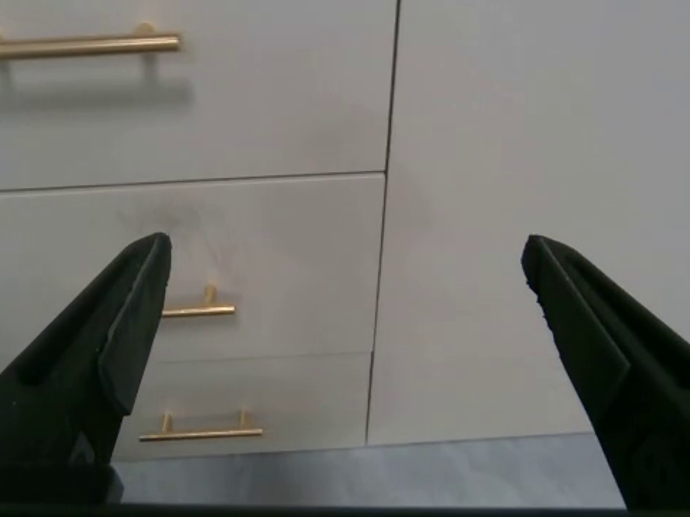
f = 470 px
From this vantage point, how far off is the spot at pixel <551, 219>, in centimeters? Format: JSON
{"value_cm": 43.8}
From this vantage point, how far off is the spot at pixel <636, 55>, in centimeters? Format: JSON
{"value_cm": 34.2}
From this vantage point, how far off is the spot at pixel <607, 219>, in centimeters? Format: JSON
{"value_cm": 44.7}
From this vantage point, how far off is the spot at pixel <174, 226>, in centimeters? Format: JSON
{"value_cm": 39.0}
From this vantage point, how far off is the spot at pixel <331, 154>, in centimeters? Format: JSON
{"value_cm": 36.6}
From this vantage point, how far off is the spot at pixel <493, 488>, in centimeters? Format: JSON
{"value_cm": 69.2}
